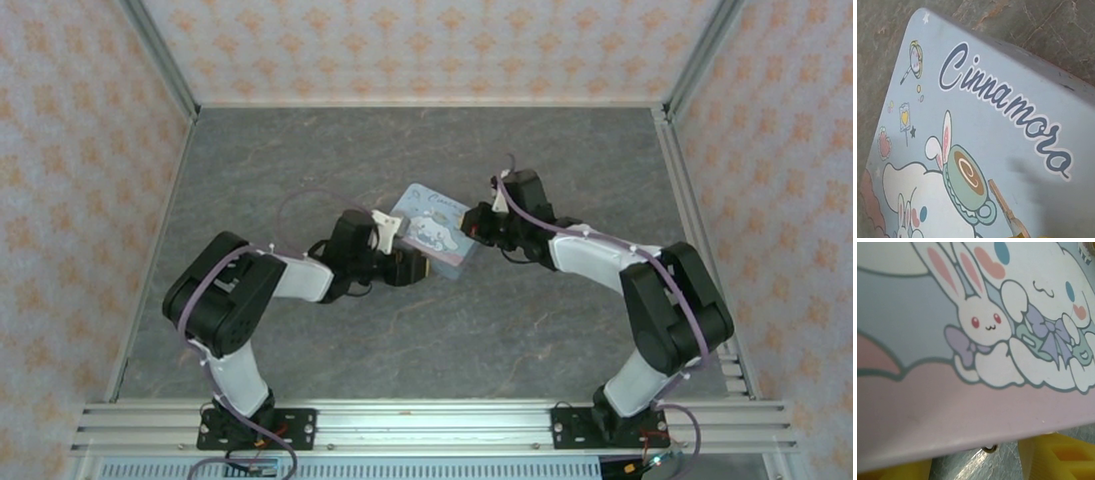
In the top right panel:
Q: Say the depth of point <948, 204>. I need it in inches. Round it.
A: About 5 in.
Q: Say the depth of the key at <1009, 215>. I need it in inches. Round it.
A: About 4 in.
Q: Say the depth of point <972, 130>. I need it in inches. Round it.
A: About 5 in.
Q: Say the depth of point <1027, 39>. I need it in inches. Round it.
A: About 8 in.
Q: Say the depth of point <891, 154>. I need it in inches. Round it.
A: About 7 in.
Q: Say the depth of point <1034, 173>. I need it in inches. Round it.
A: About 4 in.
